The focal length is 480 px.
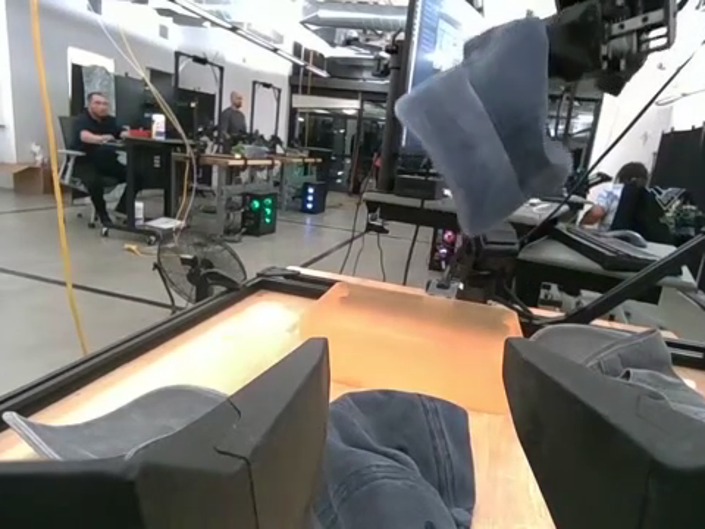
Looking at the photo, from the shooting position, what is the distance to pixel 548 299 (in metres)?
1.137

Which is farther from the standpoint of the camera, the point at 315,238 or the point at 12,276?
the point at 315,238

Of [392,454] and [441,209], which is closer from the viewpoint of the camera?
[392,454]

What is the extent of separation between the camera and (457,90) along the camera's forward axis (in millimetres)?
438

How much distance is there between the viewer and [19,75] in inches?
223.60

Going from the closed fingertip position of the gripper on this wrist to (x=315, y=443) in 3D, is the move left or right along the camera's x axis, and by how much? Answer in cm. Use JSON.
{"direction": "left", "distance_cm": 2.0}

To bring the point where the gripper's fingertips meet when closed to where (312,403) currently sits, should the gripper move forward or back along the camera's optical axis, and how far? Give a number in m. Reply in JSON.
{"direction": "back", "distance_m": 0.021}

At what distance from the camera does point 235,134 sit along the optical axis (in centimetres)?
526.3

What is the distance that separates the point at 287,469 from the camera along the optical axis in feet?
0.240

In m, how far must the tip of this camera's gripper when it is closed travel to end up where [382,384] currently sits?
0.432

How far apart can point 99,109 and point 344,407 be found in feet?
14.619

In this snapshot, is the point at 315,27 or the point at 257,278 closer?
the point at 257,278

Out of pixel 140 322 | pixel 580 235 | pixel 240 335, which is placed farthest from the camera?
pixel 140 322

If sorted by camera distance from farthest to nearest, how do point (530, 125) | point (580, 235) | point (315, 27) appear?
point (315, 27) > point (580, 235) > point (530, 125)

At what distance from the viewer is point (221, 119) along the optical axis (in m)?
5.164

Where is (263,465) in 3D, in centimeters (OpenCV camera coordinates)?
(-1.2, 2.7, 6.3)

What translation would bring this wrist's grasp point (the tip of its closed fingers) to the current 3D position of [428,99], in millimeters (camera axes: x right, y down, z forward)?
(58, -175, 334)

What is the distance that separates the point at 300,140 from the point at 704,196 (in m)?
4.500

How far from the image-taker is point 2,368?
2078 mm

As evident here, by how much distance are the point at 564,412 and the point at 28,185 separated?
23.062 feet

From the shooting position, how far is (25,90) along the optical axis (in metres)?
5.748

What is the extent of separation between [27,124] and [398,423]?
274.04 inches

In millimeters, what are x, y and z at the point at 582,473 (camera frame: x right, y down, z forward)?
(36, 33, 73)

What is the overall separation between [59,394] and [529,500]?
429 millimetres

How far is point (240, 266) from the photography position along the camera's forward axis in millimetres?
2721

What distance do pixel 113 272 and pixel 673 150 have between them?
549.3cm

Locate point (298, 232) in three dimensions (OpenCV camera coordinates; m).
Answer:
(-0.596, -0.352, 5.363)
